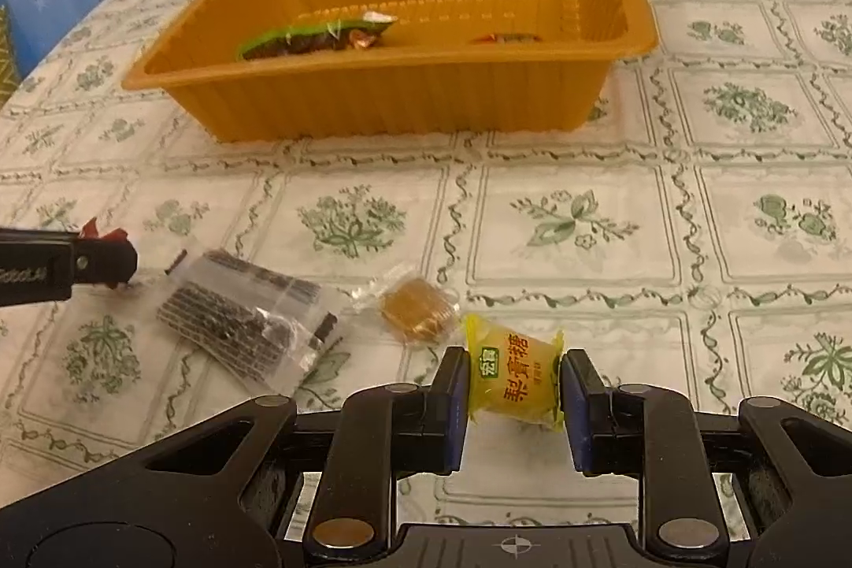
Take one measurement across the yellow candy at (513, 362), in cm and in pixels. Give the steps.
Physical size ≈ 2.1 cm
Edge pixels: (506, 416), (518, 332)
Size in pixels = sqrt((518 - 506)^2 + (416 - 332)^2) = 85 px
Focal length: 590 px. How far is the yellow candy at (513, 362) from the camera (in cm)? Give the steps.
Distance from the camera = focal length * physical size / size in pixels = 590 * 2.1 / 85 = 14.6 cm
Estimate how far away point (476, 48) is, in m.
0.24
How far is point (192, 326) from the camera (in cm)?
19.6
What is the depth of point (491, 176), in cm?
27.1
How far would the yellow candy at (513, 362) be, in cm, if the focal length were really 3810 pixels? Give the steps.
Distance from the camera = focal length * physical size / size in pixels = 3810 * 2.1 / 85 = 94.1 cm
